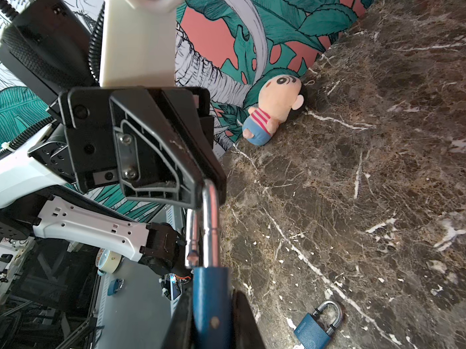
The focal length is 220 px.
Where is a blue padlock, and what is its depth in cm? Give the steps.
Position in the image: (315, 337)
Opposite edges: (304, 346), (336, 303)
Size in pixels = sqrt((336 - 304)^2 + (346 - 303)^2) = 54 px
True size ≈ 7.1 cm
Depth = focal length * true size / size in pixels = 220 * 7.1 / 54 = 28.9 cm
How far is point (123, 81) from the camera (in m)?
0.14
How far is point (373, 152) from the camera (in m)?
0.38
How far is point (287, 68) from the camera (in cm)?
65.4
